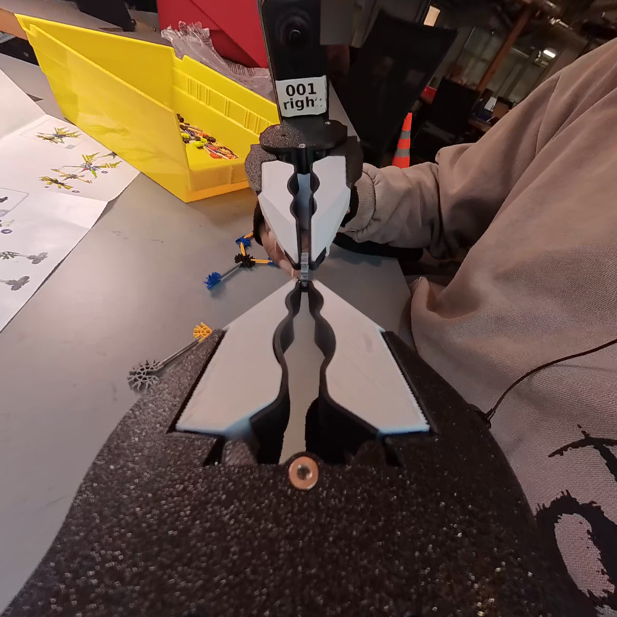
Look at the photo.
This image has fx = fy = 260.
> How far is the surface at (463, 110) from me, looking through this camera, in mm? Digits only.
2652
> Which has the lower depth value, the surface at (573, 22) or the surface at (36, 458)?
surface at (36, 458)
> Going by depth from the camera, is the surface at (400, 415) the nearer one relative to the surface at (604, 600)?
yes
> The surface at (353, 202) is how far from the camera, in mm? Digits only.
207
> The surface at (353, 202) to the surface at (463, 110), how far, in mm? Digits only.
3487
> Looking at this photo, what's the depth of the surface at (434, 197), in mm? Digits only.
363
